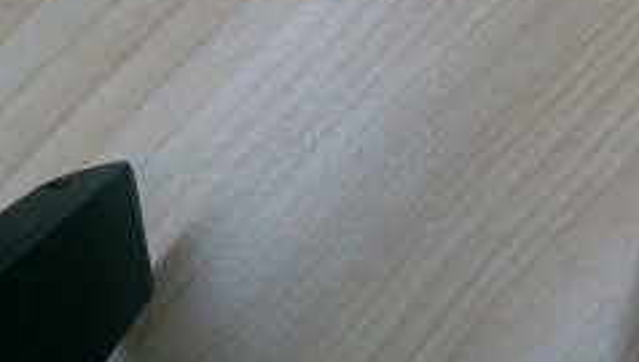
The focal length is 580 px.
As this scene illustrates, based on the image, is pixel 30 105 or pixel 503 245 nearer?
pixel 503 245

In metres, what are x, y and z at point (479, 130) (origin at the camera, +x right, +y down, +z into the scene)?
(0.029, -0.009, 0.104)

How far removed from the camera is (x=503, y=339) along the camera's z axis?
89 mm

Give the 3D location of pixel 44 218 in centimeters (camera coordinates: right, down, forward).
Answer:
(-3.1, 0.4, 7.0)

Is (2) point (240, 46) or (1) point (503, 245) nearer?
(1) point (503, 245)

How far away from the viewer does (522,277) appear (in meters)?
0.092

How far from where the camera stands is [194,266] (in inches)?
3.91

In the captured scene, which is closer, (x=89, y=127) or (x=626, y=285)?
(x=626, y=285)

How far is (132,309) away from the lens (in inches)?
3.32

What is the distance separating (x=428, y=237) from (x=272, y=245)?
2.6cm

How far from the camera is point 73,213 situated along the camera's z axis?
0.072m

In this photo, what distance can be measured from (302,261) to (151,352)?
27 millimetres

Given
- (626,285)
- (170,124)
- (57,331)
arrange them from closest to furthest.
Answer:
1. (57,331)
2. (626,285)
3. (170,124)

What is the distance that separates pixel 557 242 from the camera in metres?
0.094

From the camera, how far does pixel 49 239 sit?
0.221 ft

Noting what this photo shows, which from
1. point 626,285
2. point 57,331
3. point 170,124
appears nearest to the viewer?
point 57,331

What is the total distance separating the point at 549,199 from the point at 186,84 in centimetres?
7.0

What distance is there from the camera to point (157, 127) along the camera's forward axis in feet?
0.365

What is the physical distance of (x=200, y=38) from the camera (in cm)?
11.8

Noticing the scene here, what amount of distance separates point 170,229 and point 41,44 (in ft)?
0.161

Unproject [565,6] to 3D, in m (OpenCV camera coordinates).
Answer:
(0.049, -0.035, 0.113)
